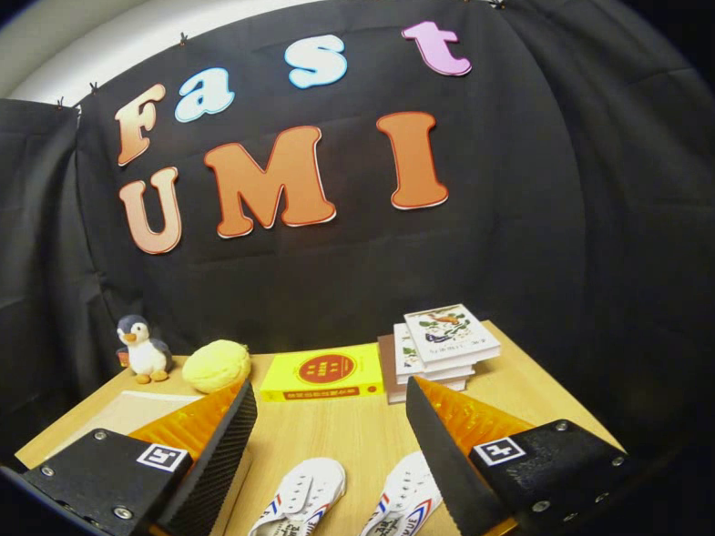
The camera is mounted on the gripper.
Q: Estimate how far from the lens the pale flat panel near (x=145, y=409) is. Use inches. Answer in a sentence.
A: From where the picture was taken, the pale flat panel near (x=145, y=409) is about 13.2 in away.
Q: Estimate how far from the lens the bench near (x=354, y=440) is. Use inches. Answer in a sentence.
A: From where the picture was taken, the bench near (x=354, y=440) is about 16.2 in away.
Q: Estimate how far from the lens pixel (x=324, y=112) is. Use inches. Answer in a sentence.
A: From where the picture was taken, pixel (x=324, y=112) is about 28.8 in away.
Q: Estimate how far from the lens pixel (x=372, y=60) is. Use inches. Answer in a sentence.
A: From where the picture was taken, pixel (x=372, y=60) is about 27.0 in away.
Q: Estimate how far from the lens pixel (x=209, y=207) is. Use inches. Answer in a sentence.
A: From where the picture was taken, pixel (x=209, y=207) is about 32.0 in away.
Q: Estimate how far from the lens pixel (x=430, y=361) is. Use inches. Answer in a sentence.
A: From where the picture was taken, pixel (x=430, y=361) is about 19.4 in away.
